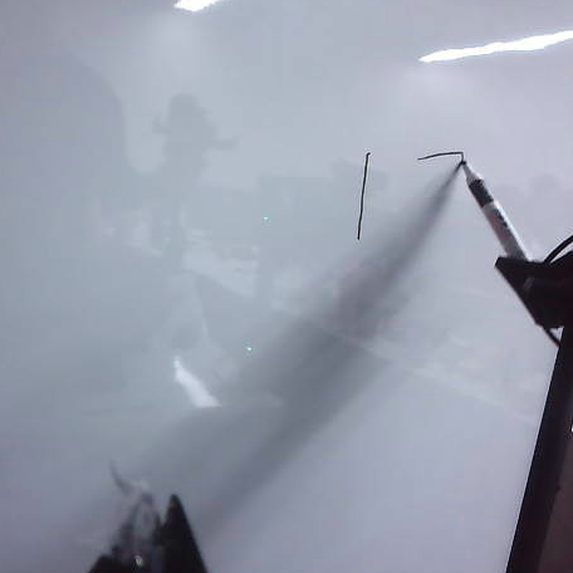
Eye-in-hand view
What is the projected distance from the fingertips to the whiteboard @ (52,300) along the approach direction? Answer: ~27 centimeters
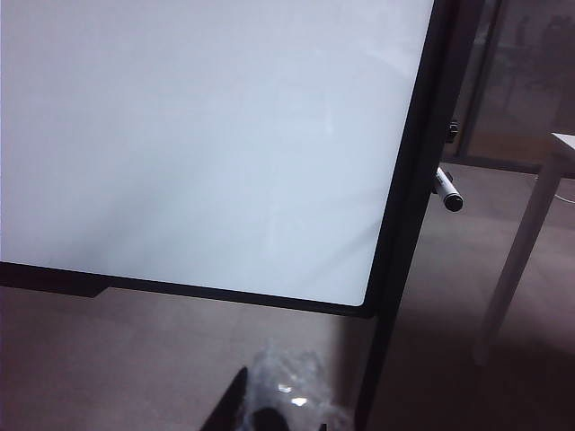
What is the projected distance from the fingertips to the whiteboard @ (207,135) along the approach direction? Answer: ~33 centimeters
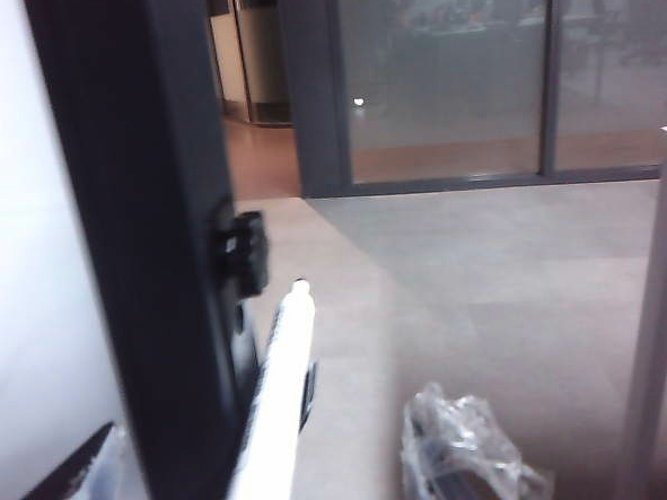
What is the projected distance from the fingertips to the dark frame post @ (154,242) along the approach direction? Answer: ~4 centimeters
